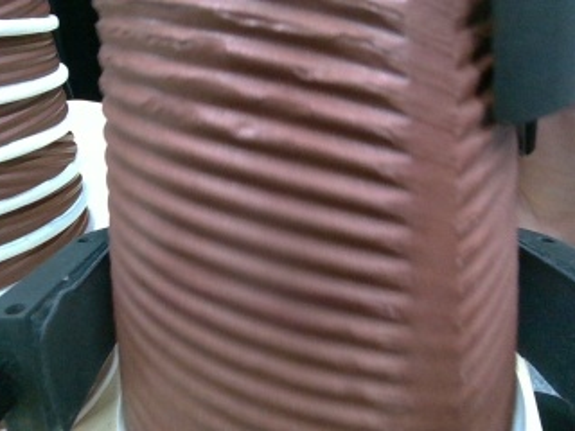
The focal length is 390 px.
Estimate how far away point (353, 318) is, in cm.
5.3
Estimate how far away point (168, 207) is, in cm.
5.8
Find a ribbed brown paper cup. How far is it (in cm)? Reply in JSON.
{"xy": [313, 167], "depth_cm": 5.0}
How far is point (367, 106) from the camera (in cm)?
4.8
